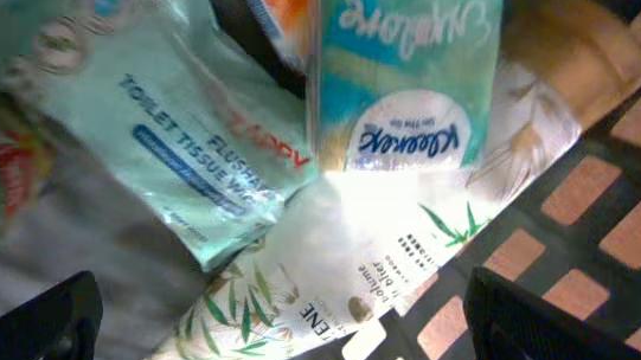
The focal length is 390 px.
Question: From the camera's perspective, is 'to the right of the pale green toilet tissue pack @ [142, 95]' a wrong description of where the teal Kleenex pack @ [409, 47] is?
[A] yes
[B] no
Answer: [B] no

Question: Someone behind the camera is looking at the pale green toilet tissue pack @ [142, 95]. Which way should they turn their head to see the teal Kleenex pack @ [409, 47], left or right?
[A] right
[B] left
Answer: [A] right

